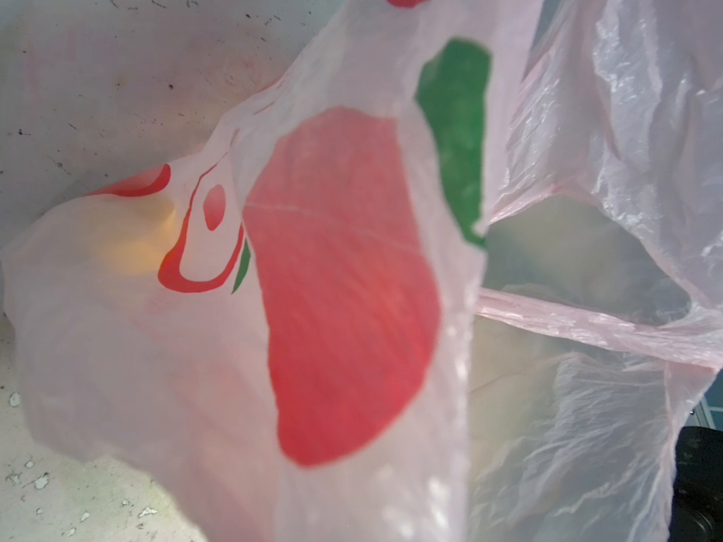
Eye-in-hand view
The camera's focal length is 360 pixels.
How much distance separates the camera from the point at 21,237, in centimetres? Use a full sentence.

The estimated depth of the point at 21,237 from the camera is 19.7 cm.

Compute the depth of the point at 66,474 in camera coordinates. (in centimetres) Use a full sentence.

From the viewpoint of this photo, the point at 66,474 is 18.7 cm away.

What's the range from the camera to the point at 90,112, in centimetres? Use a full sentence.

Relative to the camera, the point at 90,112 sits at a depth of 23.3 cm.

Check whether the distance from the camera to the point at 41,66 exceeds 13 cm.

Yes

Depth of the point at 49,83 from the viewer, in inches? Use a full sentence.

The range from the camera to the point at 49,83 is 8.8 in.

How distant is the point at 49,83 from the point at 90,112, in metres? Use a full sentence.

Between the point at 90,112 and the point at 49,83, the distance is 0.027 m.

